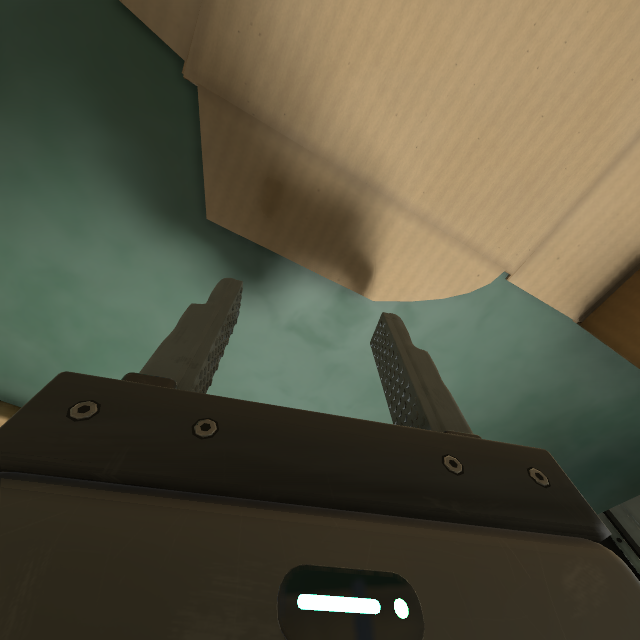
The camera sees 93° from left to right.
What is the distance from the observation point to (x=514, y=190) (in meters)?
0.162

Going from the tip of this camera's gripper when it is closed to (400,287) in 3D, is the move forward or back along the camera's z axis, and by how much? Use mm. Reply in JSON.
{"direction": "forward", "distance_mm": 36}

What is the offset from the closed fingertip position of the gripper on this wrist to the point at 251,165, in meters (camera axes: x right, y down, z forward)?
(-0.030, -0.074, 0.000)

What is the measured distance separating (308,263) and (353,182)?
0.050m

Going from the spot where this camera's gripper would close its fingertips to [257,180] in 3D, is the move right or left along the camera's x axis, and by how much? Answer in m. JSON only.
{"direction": "left", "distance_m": 0.027}

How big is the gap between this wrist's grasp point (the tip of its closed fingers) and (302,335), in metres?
0.058

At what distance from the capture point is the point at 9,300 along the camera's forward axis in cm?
19.0

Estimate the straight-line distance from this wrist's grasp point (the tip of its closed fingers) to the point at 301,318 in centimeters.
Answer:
5.0

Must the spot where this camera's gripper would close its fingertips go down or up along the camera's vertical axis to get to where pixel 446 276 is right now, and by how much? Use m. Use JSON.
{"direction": "up", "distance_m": 0.023}

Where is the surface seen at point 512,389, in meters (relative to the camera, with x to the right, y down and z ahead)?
(0.151, 0.055, 0.239)

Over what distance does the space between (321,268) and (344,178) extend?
50 millimetres

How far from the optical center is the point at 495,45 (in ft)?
0.432

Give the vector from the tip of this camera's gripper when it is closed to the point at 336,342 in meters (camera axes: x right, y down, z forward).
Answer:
(0.016, 0.019, 0.060)

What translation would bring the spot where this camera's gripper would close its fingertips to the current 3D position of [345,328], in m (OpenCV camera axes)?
(0.022, 0.009, 0.054)

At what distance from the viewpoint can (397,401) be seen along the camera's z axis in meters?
0.114

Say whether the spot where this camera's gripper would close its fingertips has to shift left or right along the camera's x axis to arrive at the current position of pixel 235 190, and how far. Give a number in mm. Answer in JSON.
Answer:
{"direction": "left", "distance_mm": 39}

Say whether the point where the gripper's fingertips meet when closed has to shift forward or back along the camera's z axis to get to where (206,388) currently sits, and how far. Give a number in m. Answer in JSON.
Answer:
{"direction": "back", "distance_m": 0.051}

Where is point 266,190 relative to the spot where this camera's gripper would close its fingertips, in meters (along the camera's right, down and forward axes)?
(-0.023, -0.064, 0.006)

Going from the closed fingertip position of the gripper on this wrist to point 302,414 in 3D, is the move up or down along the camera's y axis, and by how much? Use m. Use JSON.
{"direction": "down", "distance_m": 0.023}

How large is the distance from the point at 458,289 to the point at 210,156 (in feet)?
0.521
